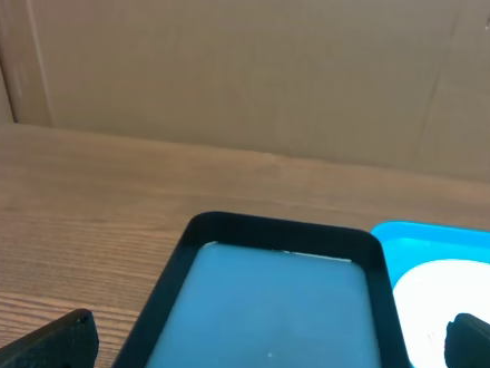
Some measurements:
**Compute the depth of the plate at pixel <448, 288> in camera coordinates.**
34.1 cm.

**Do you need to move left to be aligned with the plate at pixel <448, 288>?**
No.

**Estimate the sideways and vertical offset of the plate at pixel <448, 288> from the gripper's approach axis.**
Right by 16.6 cm, down by 15.2 cm.

